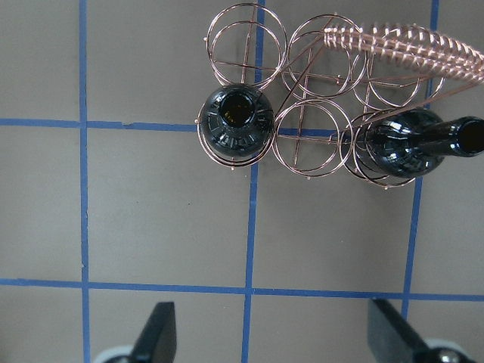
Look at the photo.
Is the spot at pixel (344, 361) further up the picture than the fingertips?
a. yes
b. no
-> b.
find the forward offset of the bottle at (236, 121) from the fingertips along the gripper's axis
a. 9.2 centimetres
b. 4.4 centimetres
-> a.
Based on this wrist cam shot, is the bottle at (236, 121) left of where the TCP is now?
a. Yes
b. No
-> a.
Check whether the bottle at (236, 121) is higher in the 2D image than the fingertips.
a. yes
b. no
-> a.
